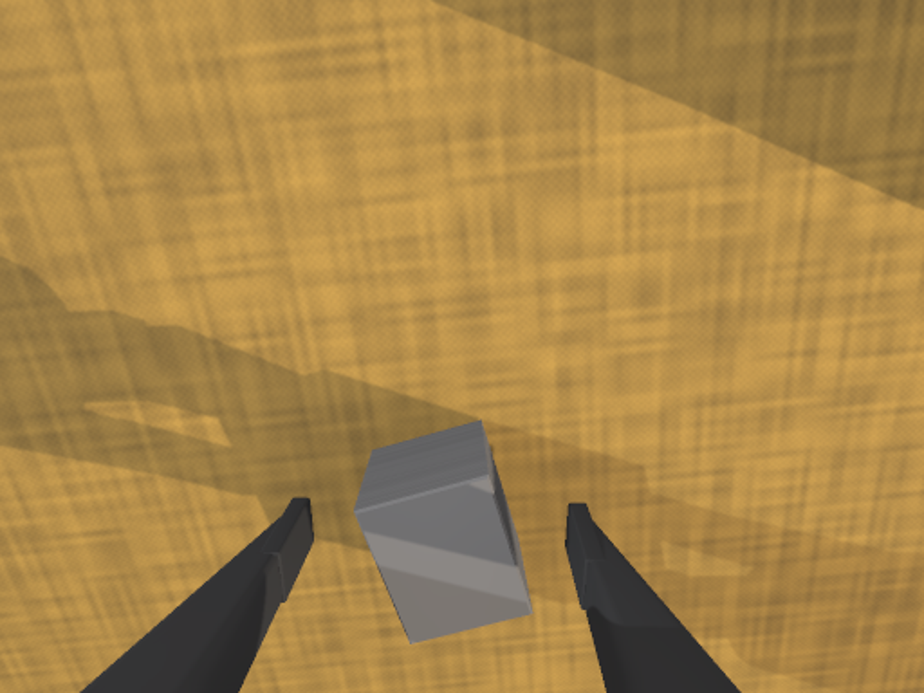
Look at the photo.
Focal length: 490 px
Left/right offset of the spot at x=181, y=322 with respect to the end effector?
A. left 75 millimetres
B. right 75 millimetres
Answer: A
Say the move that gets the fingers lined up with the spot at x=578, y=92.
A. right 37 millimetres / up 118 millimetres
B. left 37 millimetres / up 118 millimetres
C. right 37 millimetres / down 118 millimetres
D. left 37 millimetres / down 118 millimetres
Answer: A
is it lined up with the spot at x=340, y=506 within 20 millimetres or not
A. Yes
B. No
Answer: B
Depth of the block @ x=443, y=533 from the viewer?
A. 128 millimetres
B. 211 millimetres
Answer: A
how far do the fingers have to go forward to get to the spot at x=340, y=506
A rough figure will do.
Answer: 14 millimetres.
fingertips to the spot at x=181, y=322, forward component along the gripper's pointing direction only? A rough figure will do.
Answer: 12 millimetres.
